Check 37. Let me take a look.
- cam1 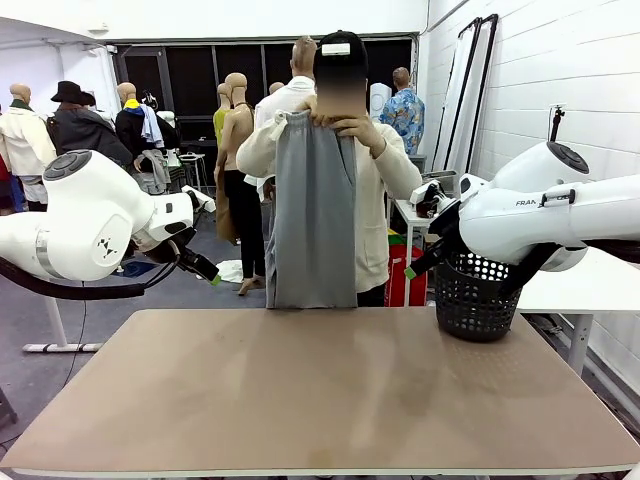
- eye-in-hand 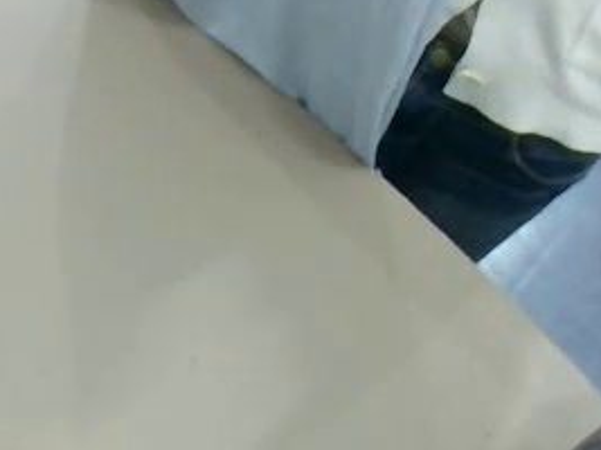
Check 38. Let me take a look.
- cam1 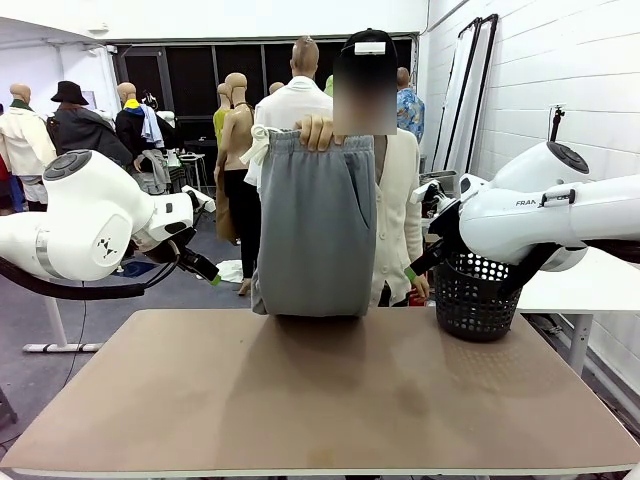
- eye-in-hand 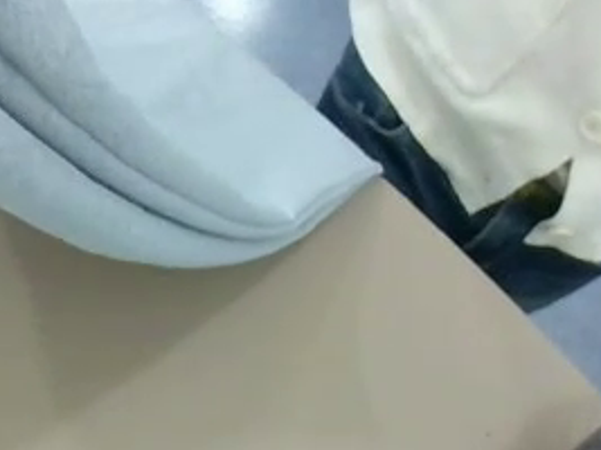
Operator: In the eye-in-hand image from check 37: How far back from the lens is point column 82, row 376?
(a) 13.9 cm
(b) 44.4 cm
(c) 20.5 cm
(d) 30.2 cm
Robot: (b) 44.4 cm
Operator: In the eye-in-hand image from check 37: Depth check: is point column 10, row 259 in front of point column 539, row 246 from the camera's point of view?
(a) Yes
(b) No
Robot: (a) Yes
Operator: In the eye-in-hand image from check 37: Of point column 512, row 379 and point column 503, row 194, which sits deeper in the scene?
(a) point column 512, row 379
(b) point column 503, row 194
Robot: (b) point column 503, row 194
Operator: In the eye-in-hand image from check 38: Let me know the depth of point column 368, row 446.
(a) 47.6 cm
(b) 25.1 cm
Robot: (a) 47.6 cm
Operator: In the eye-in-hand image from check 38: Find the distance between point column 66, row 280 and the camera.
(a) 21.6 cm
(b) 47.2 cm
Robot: (b) 47.2 cm
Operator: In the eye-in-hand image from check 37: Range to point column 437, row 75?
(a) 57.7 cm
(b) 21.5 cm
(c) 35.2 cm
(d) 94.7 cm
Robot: (a) 57.7 cm
